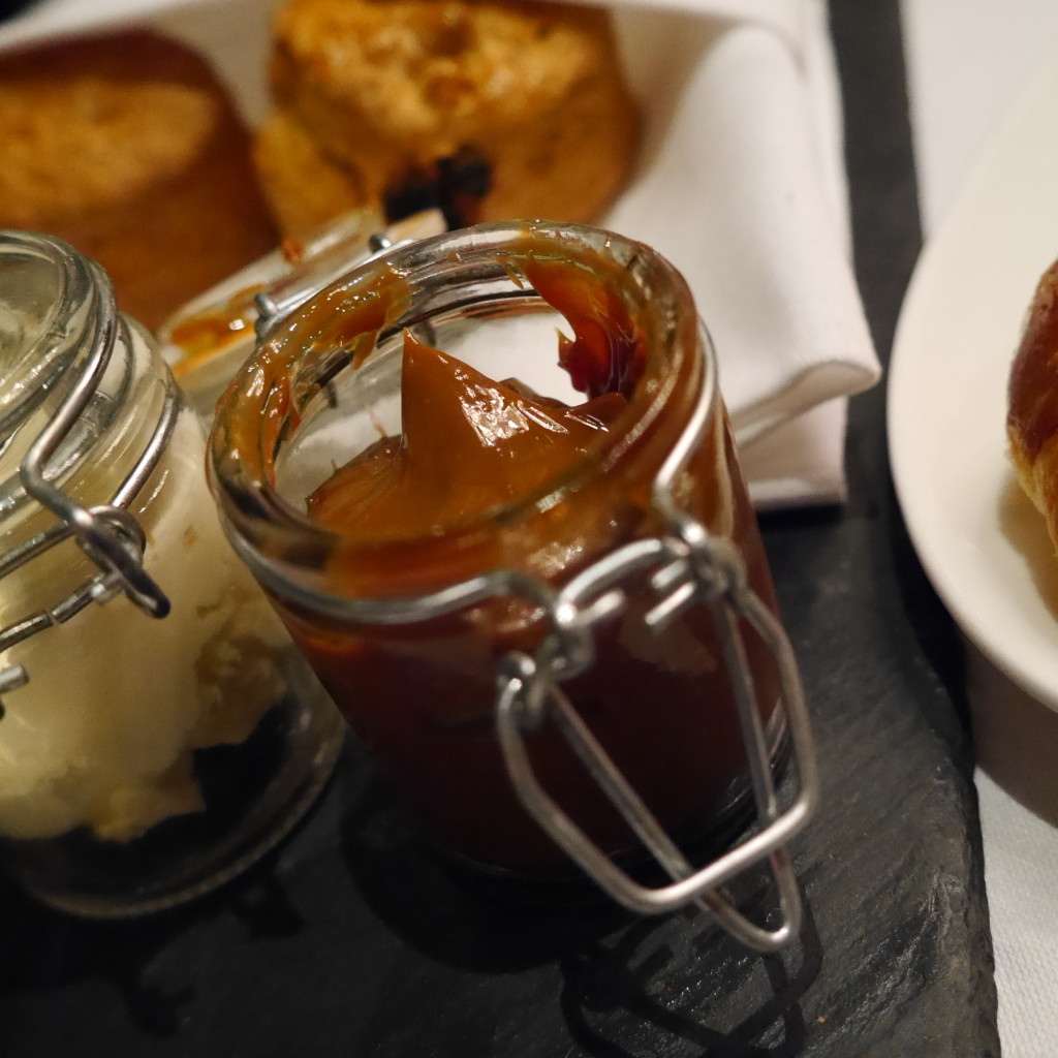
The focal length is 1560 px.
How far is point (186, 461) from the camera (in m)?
0.191
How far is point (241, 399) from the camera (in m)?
0.168
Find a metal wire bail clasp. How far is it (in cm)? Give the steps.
Pixel: (572, 650)
Edge pixels: (699, 396), (742, 941)
Span in pixels = sqrt((742 - 699)^2 + (941 - 396)^2) = 547 px
Real span ≈ 5.1 cm
Distance = focal length * real span / span in pixels = 1560 * 5.1 / 547 = 14.5 cm
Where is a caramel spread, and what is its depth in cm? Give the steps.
Pixel: (455, 449)
Edge pixels: (309, 510), (614, 393)
Span in pixels = sqrt((614 - 309)^2 + (510 - 393)^2) = 327 px
Real span ≈ 3.5 cm
Distance = focal length * real span / span in pixels = 1560 * 3.5 / 327 = 16.7 cm
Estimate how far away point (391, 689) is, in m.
0.161
